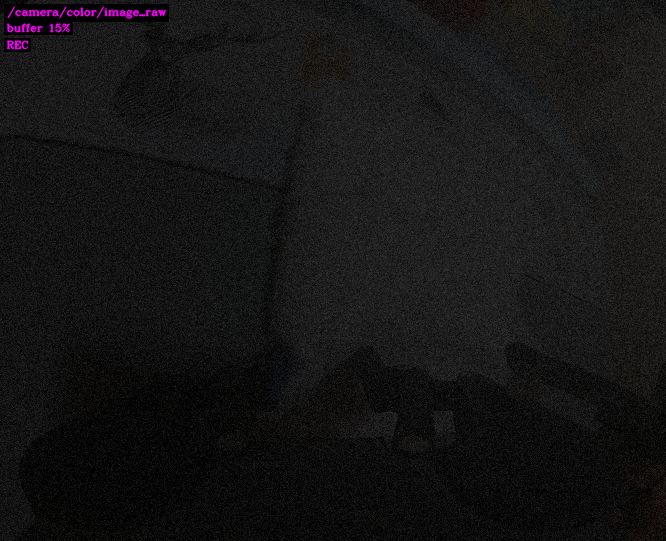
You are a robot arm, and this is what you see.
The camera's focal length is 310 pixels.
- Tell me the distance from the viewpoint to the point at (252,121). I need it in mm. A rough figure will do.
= 209
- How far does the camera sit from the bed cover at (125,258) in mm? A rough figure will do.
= 146
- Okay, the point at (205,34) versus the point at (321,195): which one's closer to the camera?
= point at (321,195)
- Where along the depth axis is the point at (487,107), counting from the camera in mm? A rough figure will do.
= 469
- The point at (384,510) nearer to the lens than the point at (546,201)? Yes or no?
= yes
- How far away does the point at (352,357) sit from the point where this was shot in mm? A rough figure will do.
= 158
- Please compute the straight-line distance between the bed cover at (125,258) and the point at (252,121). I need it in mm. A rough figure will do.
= 137
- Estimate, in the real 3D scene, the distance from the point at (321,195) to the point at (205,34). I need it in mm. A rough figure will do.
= 215
